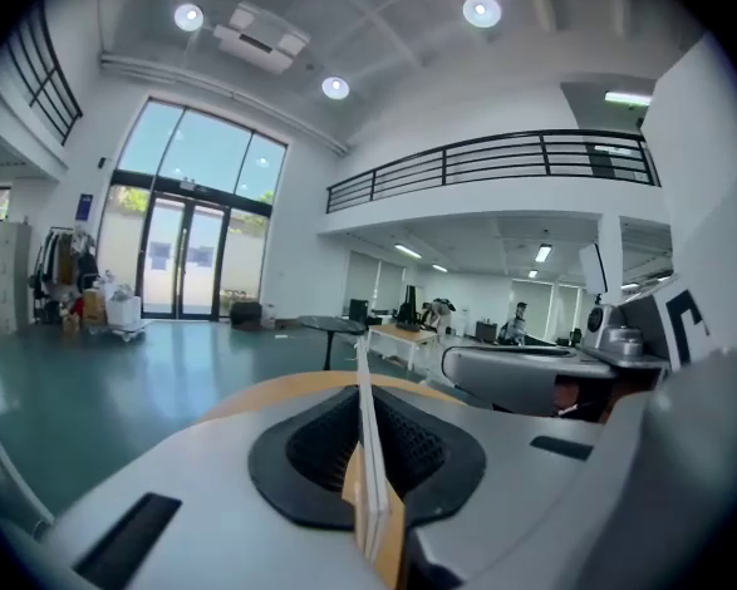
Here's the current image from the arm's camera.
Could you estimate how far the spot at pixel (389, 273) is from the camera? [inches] 261.7 in
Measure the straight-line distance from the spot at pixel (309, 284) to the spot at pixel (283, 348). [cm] 195.4 cm
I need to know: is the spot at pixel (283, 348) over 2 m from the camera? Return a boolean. true
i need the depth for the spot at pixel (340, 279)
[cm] 507.3 cm
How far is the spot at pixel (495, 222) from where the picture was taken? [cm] 257.3 cm
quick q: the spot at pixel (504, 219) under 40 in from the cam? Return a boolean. false
